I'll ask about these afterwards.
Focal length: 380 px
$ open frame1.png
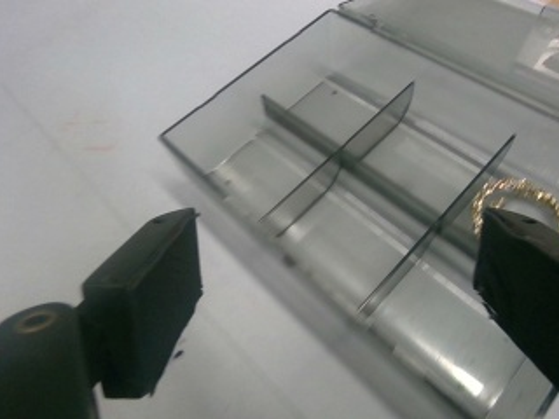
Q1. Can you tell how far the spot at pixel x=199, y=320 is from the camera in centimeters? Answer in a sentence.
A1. The camera is 18.2 cm from the spot at pixel x=199, y=320.

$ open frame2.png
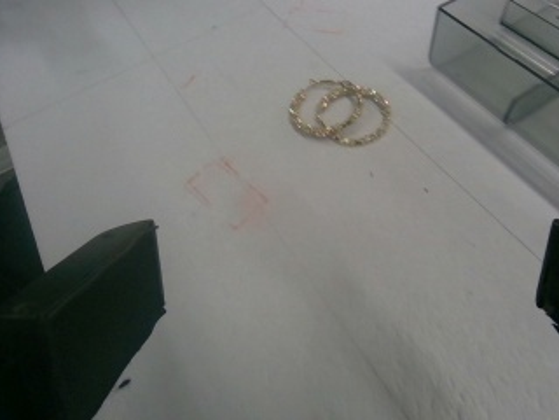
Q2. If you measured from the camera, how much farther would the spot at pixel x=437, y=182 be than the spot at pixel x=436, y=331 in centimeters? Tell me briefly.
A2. Approximately 3.4 cm.

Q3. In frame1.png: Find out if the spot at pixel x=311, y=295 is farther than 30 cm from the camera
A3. No.

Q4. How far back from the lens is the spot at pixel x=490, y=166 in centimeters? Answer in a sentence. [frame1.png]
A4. The depth is 17.5 cm.

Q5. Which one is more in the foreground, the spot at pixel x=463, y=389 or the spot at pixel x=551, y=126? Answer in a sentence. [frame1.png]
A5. The spot at pixel x=463, y=389 is closest.

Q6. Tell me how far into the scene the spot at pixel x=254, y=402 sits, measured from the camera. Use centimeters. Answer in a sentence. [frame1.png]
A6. It's 16.0 cm away.

